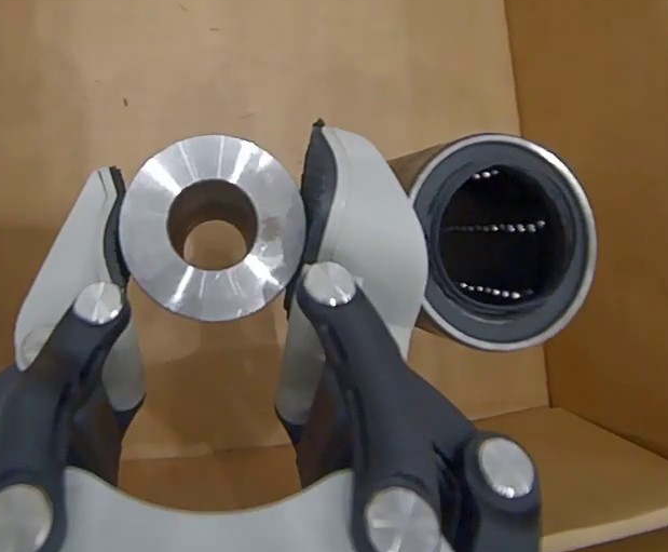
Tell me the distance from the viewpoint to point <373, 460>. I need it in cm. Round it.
about 7 cm
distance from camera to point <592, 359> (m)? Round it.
about 0.20 m
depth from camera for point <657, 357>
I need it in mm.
about 179 mm
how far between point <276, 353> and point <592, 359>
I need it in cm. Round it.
about 11 cm
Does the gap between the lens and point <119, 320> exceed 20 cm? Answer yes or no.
no
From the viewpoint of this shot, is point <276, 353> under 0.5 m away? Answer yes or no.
yes
